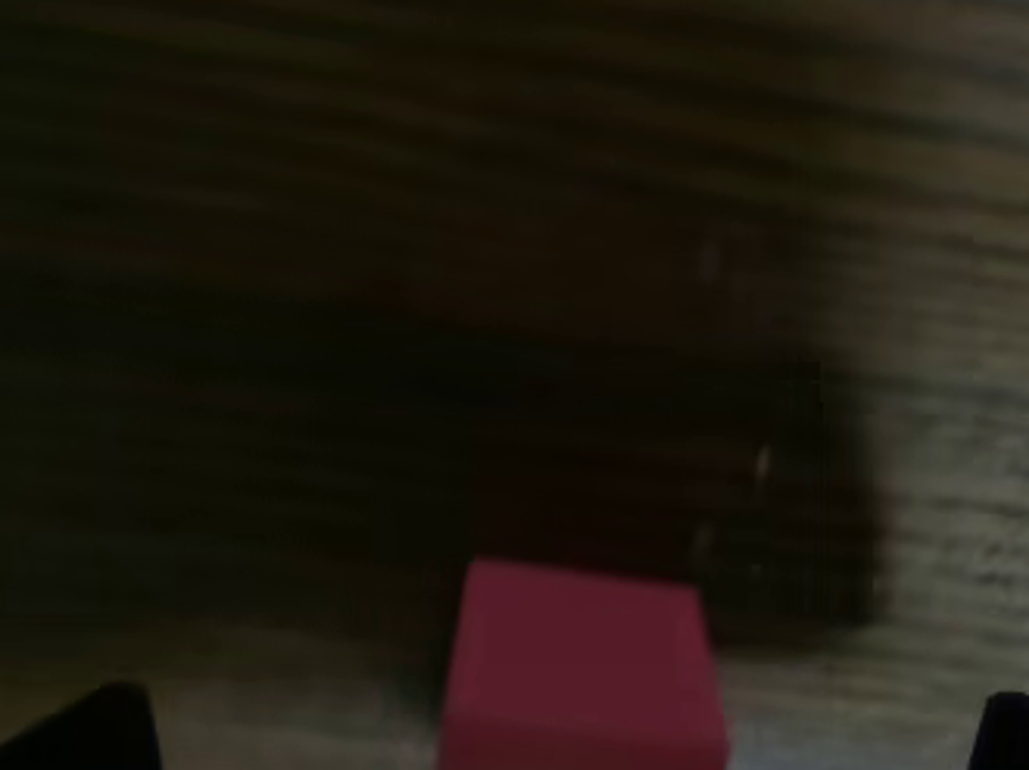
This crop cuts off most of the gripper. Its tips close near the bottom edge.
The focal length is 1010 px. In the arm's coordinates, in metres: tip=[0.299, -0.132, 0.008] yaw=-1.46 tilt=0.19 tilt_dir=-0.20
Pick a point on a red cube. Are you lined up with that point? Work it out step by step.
Red cube: at (575, 749)
Going straight down, the gripper lands at: (554, 753)
Error right in the image ≈ 0.003 m
Error up in the image ≈ 0.005 m
Image right, in the arm's axes = (cos(yaw), sin(yaw)) = (cos(-1.46), sin(-1.46)) = (0.111, -0.994)
Image up, in the arm's axes = (-sin(yaw), cos(yaw)) = (0.994, 0.111)
Move = error right * image right + error up * image up = 0.003 * (0.111, -0.994) + 0.005 * (0.994, 0.111) = (0.005, -0.002) m
New position = tip + move = (0.299, -0.132) + (0.005, -0.002) = (0.304, -0.134) m
Distance to move = sqrt(0.005^2 + (-0.002)^2) = 0.005 m
Lined up (within 0.02 m)? 0.005 < 0.02, so yes
